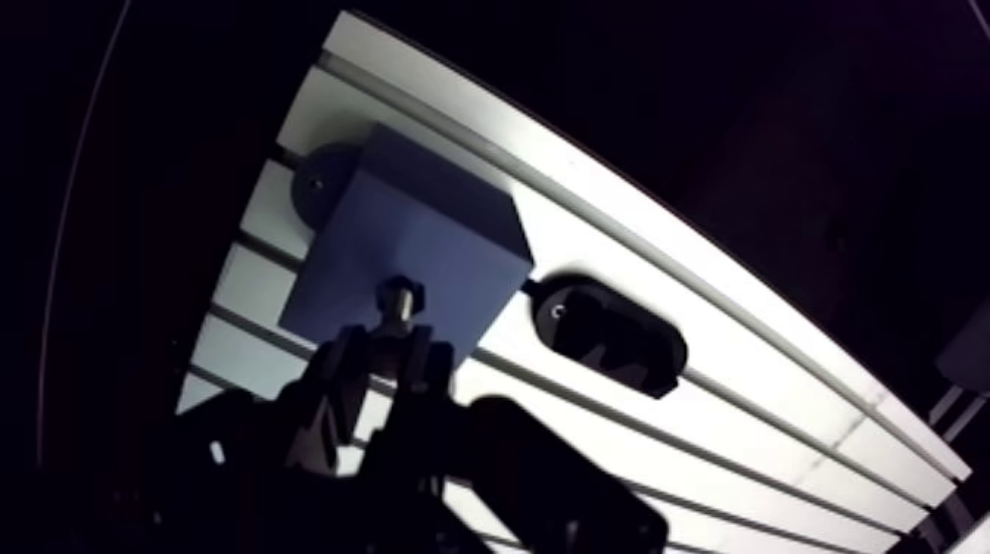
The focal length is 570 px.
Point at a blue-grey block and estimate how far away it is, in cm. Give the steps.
Location: (425, 226)
Edges: (325, 222), (497, 313)
Span in the image = √((497 − 325)² + (313 − 222)²) = 195 px
True span ≈ 7.4 cm
Distance from the camera = focal length × true span ÷ span in the image = 570 × 7.4 ÷ 195 = 21.6 cm
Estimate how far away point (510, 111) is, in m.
0.249
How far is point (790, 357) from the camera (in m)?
0.347
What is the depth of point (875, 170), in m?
1.259
